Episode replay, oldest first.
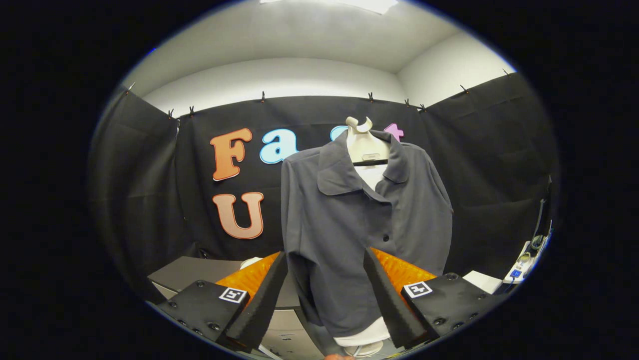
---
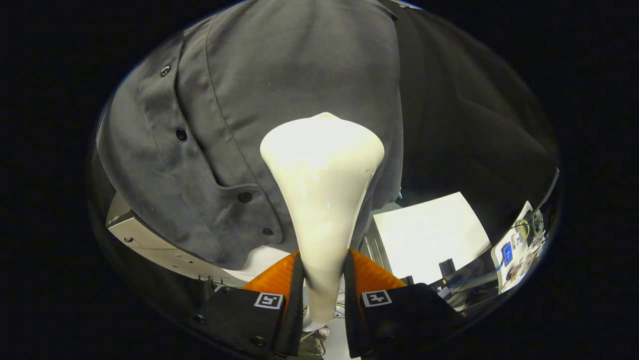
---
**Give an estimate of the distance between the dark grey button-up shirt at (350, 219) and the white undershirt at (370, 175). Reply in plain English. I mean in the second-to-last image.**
About 12.5 centimeters, straight-line.

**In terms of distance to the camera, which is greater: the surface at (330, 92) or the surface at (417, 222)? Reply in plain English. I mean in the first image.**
It would be the surface at (330, 92).

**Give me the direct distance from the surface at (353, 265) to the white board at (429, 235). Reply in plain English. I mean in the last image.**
It's about 57.7 centimeters.

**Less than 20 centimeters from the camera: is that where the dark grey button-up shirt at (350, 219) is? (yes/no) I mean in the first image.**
no

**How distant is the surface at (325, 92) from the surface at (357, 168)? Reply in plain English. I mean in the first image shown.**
roughly 132.1 centimeters

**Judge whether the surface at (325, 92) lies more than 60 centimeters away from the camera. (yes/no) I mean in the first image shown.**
yes

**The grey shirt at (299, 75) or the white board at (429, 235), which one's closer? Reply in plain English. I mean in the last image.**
It's the grey shirt.

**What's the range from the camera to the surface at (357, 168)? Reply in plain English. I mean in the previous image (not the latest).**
About 37.2 centimeters.

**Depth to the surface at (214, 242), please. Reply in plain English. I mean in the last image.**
The surface at (214, 242) sits about 22.8 centimeters away.

